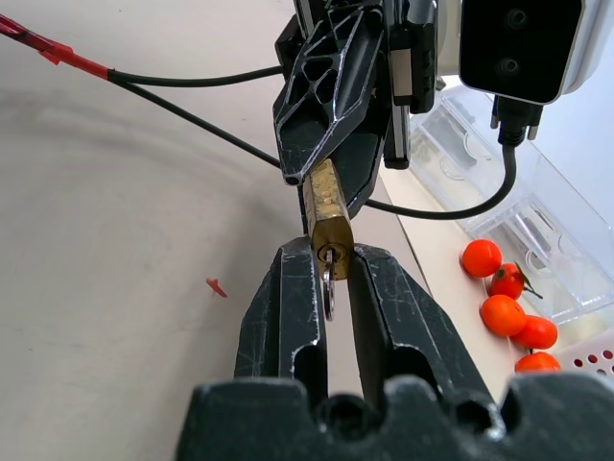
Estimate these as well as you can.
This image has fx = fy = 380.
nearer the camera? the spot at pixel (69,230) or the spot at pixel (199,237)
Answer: The spot at pixel (69,230).
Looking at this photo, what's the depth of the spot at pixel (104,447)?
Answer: 6.0 inches.
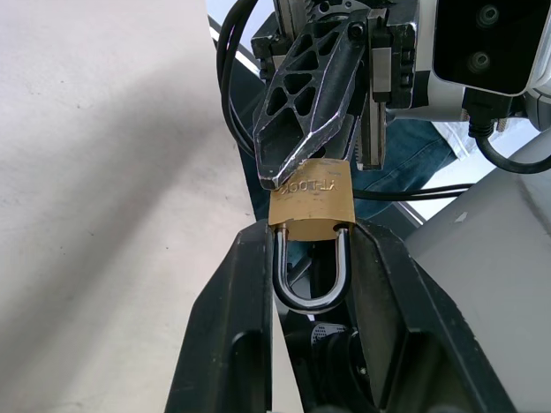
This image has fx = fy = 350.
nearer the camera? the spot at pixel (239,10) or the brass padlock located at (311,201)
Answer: The brass padlock located at (311,201).
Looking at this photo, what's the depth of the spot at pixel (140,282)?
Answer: 8.0 inches.
